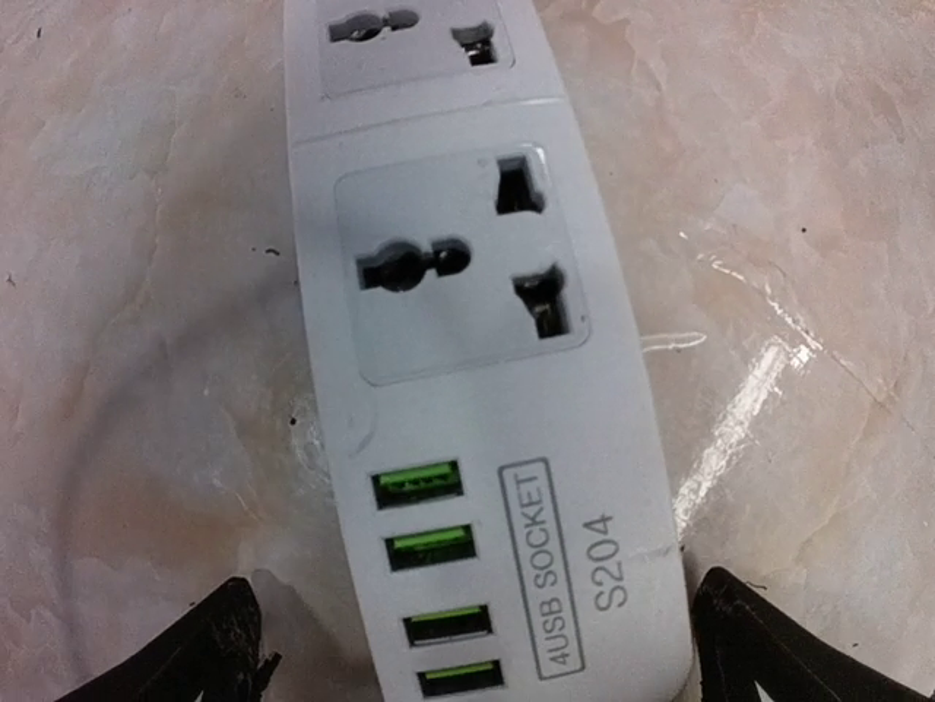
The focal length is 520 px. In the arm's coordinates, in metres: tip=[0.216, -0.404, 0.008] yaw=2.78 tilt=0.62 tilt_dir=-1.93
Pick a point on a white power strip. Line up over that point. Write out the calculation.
White power strip: pixel (482, 391)
Where the gripper would land: (475, 607)
Offset right in the picture: about 0.002 m
Offset up in the picture: about 0.041 m
Picture right, in the arm's axes = (cos(yaw), sin(yaw)) = (cos(2.78), sin(2.78)) = (-0.935, 0.354)
Picture up, in the arm's axes = (-sin(yaw), cos(yaw)) = (-0.354, -0.935)
Move = offset right * picture right + offset up * picture up = 0.002 * (-0.935, 0.354) + 0.041 * (-0.354, -0.935) = (-0.016, -0.038) m
New position = tip + move = (0.216, -0.404) + (-0.016, -0.038) = (0.200, -0.442) m
Distance to move = sqrt((-0.016)^2 + (-0.038)^2) = 0.041 m
Lined up to begin with (within 0.02 m)? 0.041 >= 0.02, so no
